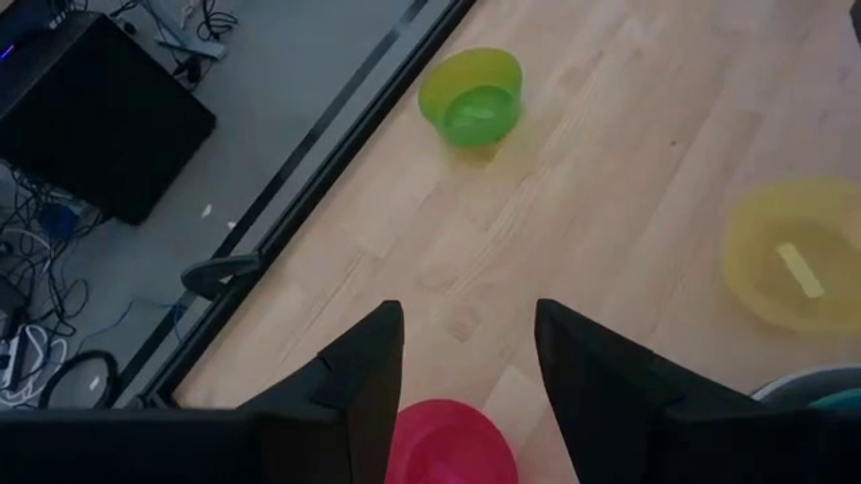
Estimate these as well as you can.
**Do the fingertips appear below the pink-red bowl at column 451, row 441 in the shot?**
No.

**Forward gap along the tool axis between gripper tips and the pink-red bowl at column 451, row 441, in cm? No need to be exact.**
About 19 centimeters.

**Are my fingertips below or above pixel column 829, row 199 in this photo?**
Below.

